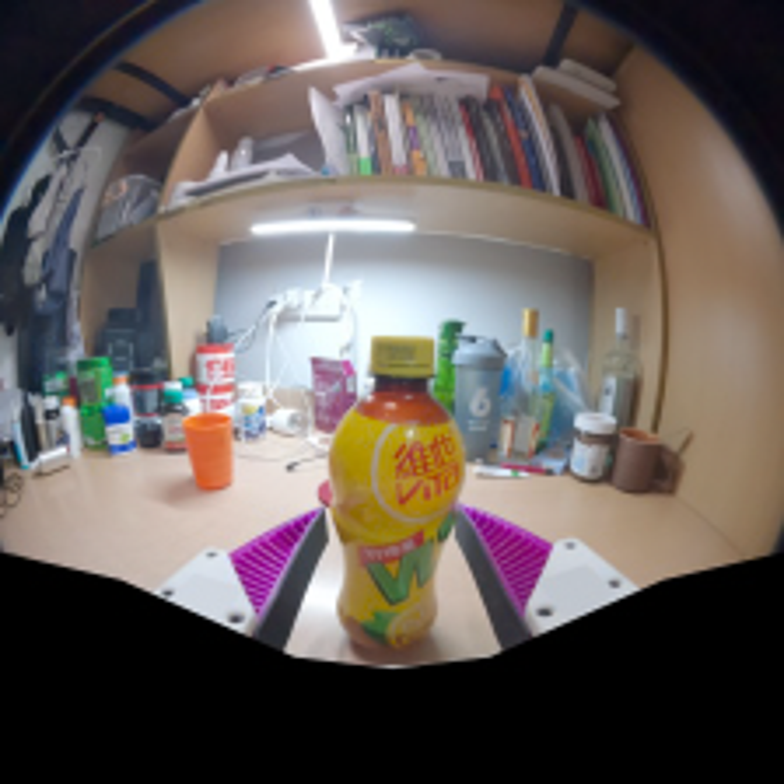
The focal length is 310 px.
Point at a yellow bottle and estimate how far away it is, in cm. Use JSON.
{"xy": [393, 519], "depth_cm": 12.1}
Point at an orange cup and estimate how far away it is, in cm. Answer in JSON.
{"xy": [211, 449], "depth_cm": 34.2}
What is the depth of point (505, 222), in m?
0.50
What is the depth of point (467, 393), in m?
0.51
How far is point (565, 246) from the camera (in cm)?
57.2
